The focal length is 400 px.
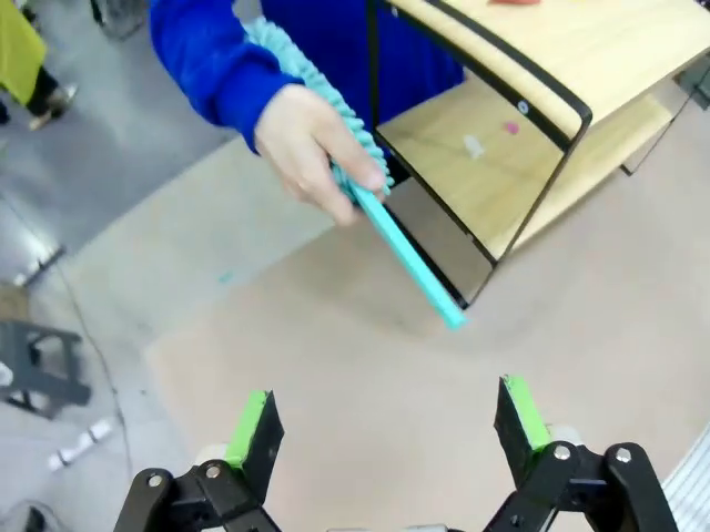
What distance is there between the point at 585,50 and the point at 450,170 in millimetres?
197

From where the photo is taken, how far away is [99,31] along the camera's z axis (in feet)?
7.78

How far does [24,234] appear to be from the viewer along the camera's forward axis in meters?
1.68

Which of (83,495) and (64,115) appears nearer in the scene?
(83,495)

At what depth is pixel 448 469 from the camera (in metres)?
0.44

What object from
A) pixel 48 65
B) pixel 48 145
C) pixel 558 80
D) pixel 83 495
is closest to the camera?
pixel 558 80

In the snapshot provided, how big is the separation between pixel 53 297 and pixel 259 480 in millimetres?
2040

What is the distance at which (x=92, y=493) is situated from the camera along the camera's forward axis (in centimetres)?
120.0

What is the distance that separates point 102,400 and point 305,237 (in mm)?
1085

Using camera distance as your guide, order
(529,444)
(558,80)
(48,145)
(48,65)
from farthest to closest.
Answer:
1. (48,65)
2. (48,145)
3. (558,80)
4. (529,444)

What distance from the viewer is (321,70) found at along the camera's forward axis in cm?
58.4

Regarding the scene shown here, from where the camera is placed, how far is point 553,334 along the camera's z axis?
492 mm

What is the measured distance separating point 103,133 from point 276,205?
127.4 cm

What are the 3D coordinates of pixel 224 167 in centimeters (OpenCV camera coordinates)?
(-60.6, -47.2, 170.9)

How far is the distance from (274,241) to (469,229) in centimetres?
127.0

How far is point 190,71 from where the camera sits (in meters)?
0.31

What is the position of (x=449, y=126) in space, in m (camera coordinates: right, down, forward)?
(0.101, -0.162, 0.422)

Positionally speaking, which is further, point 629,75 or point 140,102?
point 140,102

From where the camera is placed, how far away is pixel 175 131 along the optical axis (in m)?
1.82

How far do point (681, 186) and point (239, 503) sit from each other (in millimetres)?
822

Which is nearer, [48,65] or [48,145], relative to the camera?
[48,145]

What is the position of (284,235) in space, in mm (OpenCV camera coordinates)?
(-294, -146, 1568)

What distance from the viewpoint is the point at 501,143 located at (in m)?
0.41
